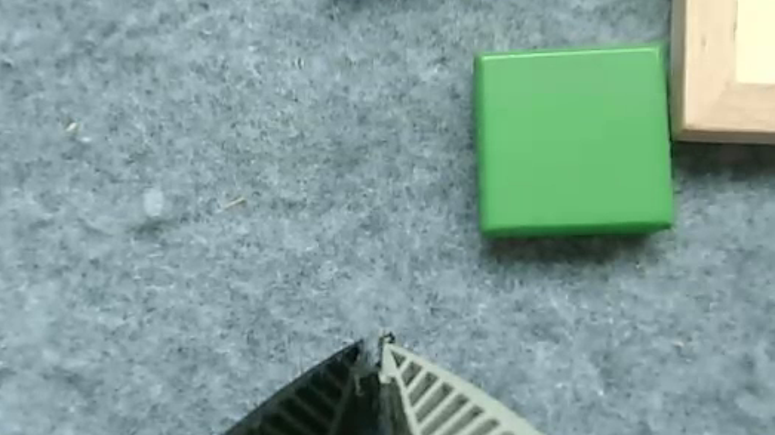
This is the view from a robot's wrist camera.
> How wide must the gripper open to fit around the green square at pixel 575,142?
3.6 cm
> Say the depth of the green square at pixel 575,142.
12.4 cm
